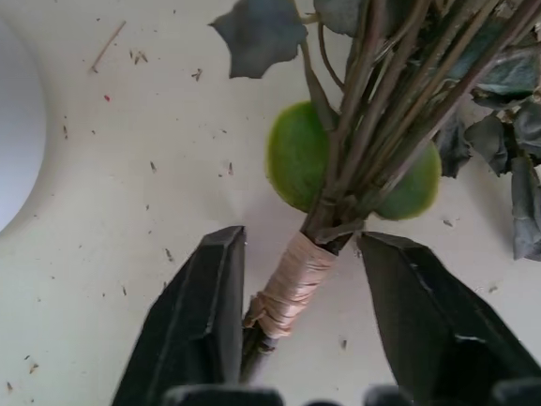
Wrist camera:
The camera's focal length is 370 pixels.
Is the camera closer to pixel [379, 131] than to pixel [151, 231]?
Yes.
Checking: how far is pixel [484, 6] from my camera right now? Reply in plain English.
Pixel [484, 6] has a depth from the camera of 3 inches.
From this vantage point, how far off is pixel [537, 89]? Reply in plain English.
The estimated depth of pixel [537, 89] from the camera is 4 inches.
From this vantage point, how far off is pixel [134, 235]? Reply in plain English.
Measured from the camera, pixel [134, 235] is 5 inches away.
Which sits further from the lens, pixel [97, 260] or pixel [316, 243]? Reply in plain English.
Comparing pixel [316, 243] with pixel [97, 260], the object at greater depth is pixel [97, 260].
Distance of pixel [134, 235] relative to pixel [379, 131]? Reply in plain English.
The actual distance between pixel [379, 131] and pixel [134, 235] is close to 3 inches.
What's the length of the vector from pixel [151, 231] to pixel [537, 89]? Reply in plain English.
Measured point to point, pixel [151, 231] and pixel [537, 89] are 5 inches apart.
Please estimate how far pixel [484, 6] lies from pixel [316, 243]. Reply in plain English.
The straight-line distance between pixel [484, 6] and pixel [316, 243] is 3 inches.
